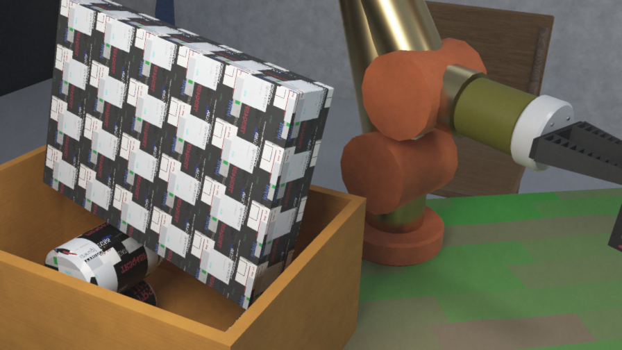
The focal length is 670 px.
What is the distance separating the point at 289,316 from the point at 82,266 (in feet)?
0.707

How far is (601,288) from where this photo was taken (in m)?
0.850

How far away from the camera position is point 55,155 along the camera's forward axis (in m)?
0.722

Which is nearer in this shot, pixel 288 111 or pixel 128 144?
pixel 288 111

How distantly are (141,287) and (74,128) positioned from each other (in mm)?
187

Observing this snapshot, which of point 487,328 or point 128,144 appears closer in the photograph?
point 128,144

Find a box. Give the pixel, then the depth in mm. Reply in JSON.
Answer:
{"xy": [182, 143], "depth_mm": 611}

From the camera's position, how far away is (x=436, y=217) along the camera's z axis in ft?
3.061

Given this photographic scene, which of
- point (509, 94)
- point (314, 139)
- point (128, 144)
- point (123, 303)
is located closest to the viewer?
point (123, 303)

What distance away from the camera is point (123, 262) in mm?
672

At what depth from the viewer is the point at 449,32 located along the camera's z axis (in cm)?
198.2

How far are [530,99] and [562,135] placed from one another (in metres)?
0.051

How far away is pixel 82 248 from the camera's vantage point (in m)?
0.651

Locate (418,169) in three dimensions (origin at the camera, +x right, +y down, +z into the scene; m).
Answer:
(0.135, -0.007, 0.834)

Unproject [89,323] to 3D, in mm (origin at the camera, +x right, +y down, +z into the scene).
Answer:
(-180, 121, 541)

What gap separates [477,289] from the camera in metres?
0.840

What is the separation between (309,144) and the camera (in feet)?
1.900

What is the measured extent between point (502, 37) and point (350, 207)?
4.666ft
